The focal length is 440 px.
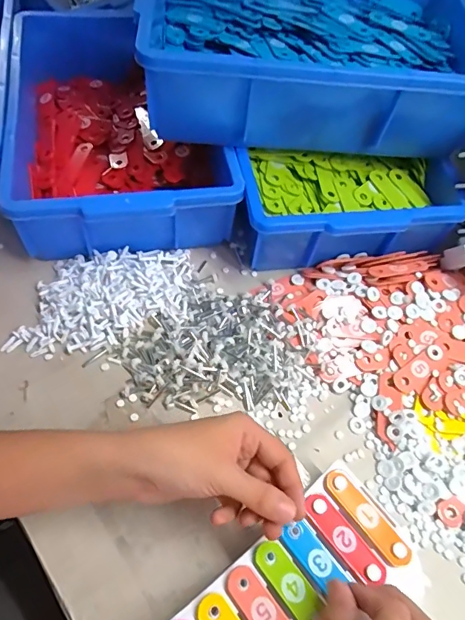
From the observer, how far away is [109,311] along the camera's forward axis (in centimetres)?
45.2

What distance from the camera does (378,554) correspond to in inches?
13.65

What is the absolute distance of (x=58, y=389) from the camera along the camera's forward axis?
42.2 cm

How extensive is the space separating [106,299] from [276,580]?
0.301m

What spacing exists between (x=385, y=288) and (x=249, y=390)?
201mm

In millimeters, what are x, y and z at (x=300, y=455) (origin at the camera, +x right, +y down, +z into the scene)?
(65, 141, 417)

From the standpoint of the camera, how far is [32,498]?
312 millimetres

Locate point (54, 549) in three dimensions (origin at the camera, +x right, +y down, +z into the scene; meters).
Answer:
(-0.146, 0.197, 0.348)

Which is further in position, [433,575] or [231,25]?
[231,25]

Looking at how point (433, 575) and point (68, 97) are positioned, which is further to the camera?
point (68, 97)

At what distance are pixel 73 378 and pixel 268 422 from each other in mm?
200

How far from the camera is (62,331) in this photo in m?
0.442

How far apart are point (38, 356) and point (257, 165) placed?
1.055 feet

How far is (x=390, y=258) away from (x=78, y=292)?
35.5 cm

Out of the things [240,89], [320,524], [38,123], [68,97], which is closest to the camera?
[320,524]

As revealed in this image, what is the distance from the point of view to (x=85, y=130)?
0.564 meters

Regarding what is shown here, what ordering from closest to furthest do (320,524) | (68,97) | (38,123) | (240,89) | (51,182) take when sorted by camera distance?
(320,524) < (240,89) < (51,182) < (38,123) < (68,97)

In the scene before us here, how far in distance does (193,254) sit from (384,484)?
319 mm

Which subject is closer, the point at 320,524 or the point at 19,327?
the point at 320,524

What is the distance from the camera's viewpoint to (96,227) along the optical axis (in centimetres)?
44.7

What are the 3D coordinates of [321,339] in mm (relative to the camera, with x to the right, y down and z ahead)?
(95, 32, 468)

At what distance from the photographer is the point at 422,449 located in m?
0.415

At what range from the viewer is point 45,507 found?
31.9 cm
